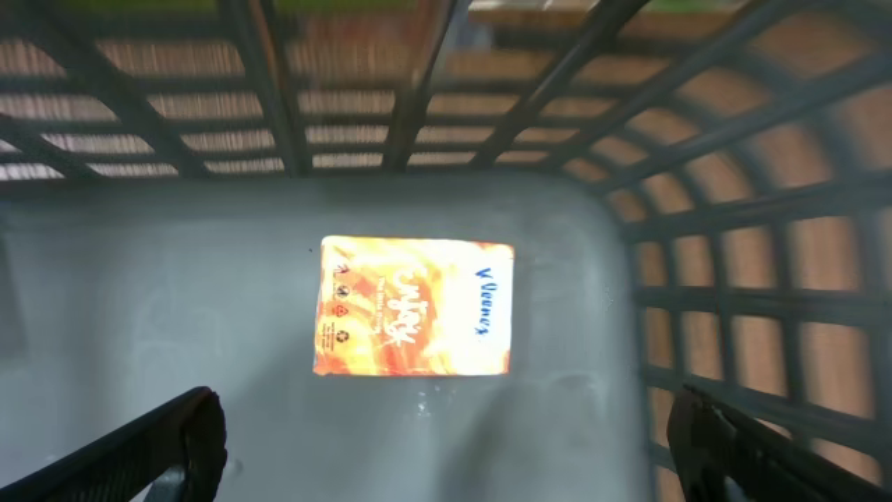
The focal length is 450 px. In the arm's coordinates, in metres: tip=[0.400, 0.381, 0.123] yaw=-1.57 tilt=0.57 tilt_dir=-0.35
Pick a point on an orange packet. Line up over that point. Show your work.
Orange packet: at (416, 307)
Spot straight below the gripper: (398, 355)
Error right in the image ~ 0.006 m
Error up in the image ~ 0.018 m
Image right, in the arm's axes = (cos(yaw), sin(yaw)) = (cos(-1.57), sin(-1.57)) = (0.001, -1.000)
Image up, in the arm's axes = (-sin(yaw), cos(yaw)) = (1.000, 0.001)
Move = error right * image right + error up * image up = 0.006 * (0.001, -1.000) + 0.018 * (1.000, 0.001) = (0.018, -0.006) m
Goal = tip + move = (0.400, 0.381) + (0.018, -0.006) = (0.418, 0.375) m
Distance to move = sqrt(0.018**2 + (-0.006)**2) = 0.019 m
Already lined up (within 0.02 m)? 0.019 < 0.02, so yes
